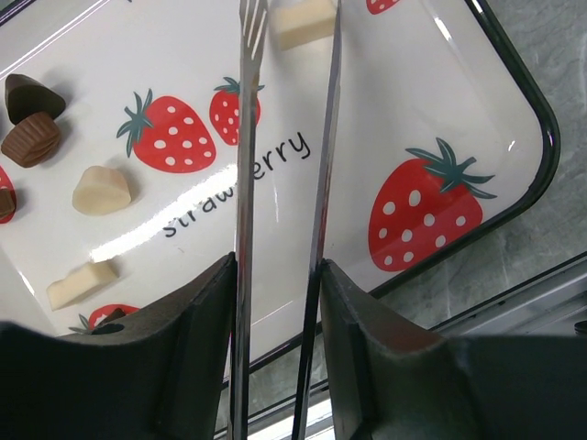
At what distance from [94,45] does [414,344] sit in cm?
25.7

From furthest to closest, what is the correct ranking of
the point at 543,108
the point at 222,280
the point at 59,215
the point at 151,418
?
the point at 59,215, the point at 543,108, the point at 222,280, the point at 151,418

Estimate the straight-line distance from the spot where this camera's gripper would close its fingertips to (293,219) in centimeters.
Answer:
7.9

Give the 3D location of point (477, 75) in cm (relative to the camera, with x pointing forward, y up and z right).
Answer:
(21.1, 8.7, 11.0)

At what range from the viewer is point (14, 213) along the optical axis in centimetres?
23.6

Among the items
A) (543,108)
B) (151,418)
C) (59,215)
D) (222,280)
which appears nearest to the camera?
(151,418)

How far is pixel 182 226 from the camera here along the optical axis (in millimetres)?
230

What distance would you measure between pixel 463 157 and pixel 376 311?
16.3cm

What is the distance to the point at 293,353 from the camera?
0.769 feet

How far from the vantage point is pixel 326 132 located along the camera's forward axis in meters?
0.220

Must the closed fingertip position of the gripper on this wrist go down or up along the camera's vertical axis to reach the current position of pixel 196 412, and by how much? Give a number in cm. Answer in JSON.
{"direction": "down", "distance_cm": 2.9}

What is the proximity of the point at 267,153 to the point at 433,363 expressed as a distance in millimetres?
198

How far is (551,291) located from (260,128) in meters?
0.209

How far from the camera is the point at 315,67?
0.219 m

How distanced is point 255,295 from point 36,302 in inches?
5.87

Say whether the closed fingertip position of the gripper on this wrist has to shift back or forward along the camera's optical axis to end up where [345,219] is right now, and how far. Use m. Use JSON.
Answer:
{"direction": "forward", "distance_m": 0.074}

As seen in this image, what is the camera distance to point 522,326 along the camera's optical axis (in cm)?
22.4

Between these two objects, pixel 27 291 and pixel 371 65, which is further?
pixel 27 291

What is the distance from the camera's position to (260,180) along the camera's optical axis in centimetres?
22.5

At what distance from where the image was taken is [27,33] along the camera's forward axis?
0.729 feet

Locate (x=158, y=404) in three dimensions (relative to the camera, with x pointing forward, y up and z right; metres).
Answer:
(0.064, -0.033, -0.024)

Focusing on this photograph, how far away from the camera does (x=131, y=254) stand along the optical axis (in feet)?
0.765

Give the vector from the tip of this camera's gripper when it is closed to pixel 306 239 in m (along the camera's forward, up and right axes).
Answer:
(0.076, 0.007, 0.015)

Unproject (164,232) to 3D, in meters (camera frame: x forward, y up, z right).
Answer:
(0.231, -0.006, -0.082)

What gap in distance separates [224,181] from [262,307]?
0.084 m

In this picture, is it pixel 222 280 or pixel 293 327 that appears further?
pixel 293 327
